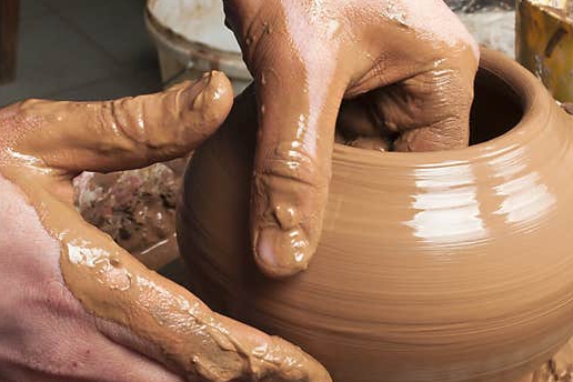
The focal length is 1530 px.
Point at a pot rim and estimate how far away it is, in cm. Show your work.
Location: (482, 149)
Edges: (333, 160), (546, 91)
Apparent size = √((546 - 333)² + (160 - 91)²) = 224 px
Physical size ≈ 9.2 cm
Depth = focal length · physical size / apparent size = 1530 · 9.2 / 224 = 62.8 cm
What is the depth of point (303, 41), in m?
0.599
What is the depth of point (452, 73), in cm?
64.1
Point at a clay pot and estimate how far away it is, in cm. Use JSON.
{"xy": [421, 253], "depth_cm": 59.6}
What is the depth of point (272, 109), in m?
0.589
